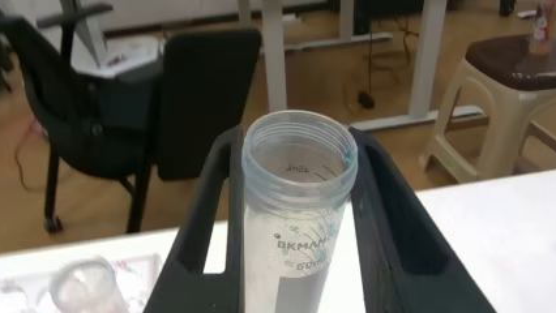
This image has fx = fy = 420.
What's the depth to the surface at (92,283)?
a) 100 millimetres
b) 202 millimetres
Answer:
b) 202 millimetres
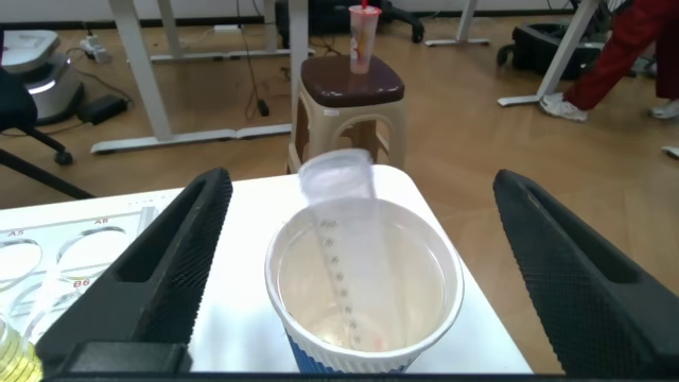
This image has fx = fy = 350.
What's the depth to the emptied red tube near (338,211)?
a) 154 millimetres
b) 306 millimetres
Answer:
a) 154 millimetres
